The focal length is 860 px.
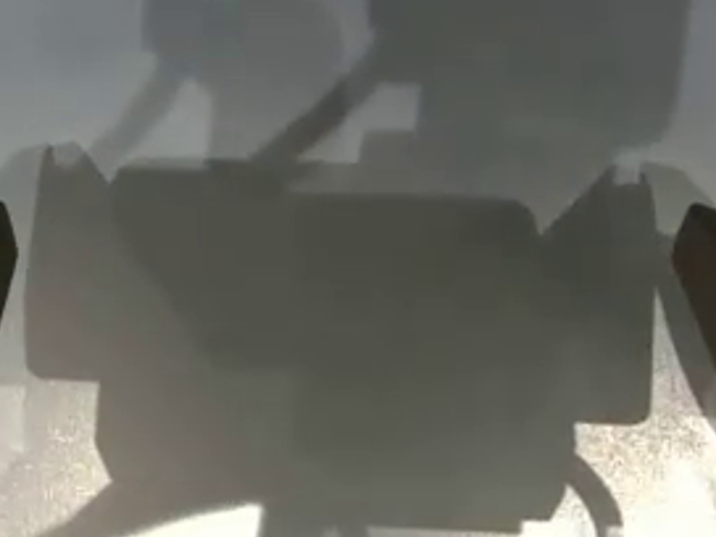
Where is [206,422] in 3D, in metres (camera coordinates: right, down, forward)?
(-0.027, 0.028, 0.153)

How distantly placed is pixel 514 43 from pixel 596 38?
1.4 cm

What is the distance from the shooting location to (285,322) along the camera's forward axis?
0.501 ft

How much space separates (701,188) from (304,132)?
0.225 feet

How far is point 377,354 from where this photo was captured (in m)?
0.153

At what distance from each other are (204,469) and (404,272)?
50 mm

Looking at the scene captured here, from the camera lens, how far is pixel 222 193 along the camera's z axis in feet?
0.498

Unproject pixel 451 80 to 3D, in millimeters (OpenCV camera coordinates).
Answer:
(16, -32, 151)

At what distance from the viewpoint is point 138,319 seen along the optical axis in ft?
0.500

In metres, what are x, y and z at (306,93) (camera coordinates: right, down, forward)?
(-0.009, -0.030, 0.151)

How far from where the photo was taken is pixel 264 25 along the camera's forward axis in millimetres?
150

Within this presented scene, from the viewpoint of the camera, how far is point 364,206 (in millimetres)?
152

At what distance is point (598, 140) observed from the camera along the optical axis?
0.152 m

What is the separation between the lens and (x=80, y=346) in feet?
0.499

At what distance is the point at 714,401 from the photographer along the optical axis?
0.154 metres

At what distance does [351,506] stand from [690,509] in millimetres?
59

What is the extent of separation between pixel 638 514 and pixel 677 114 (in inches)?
2.74

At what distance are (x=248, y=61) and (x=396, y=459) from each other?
75 mm
